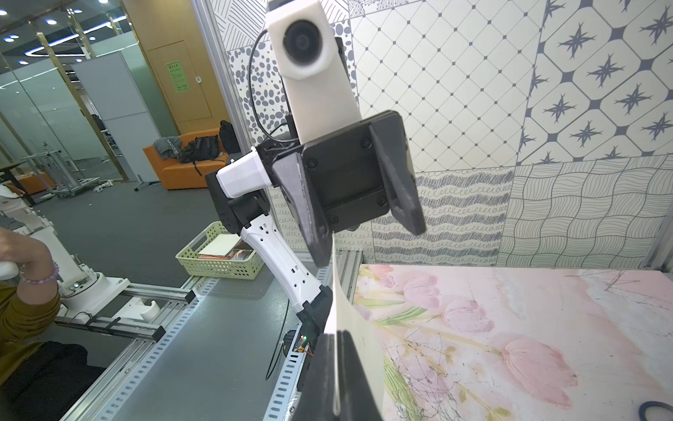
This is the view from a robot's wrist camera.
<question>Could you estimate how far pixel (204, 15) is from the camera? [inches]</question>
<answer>21.9 in</answer>
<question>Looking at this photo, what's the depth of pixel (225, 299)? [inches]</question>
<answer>29.0 in</answer>
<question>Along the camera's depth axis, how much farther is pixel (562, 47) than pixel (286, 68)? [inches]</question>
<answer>12.8 in</answer>
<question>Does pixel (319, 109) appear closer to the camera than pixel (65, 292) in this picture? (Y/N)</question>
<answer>Y</answer>
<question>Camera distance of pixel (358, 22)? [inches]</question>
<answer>20.1 in</answer>
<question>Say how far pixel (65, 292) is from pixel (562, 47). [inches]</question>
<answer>54.0 in</answer>
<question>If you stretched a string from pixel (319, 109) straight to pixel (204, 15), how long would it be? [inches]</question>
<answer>24.2 in</answer>
